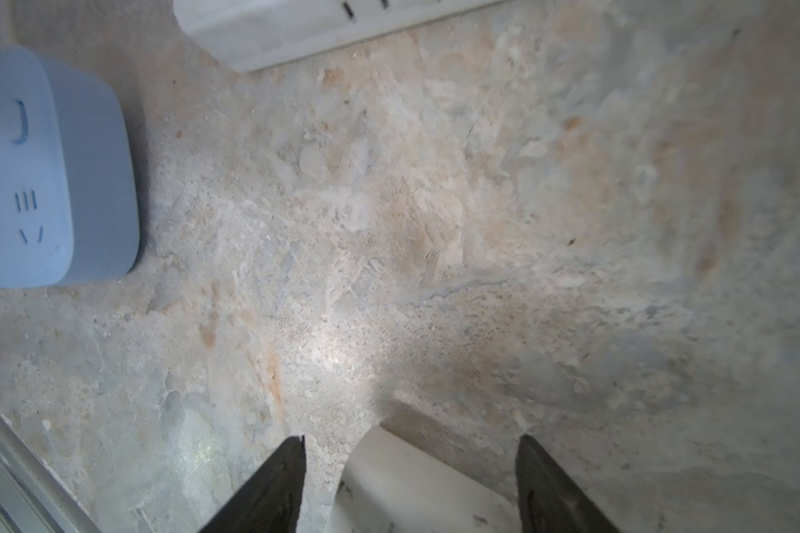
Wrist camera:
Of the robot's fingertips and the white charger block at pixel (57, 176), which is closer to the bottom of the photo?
The robot's fingertips.
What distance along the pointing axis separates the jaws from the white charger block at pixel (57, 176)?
7.6 centimeters.
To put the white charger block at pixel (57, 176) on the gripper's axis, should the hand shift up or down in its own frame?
Up.
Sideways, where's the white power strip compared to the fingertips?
Left: 5.5 centimeters.
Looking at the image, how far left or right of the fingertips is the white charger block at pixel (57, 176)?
Left: 15.5 centimeters.
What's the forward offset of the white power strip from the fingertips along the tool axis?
7.7 centimeters.
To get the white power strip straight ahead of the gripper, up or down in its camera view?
Up.
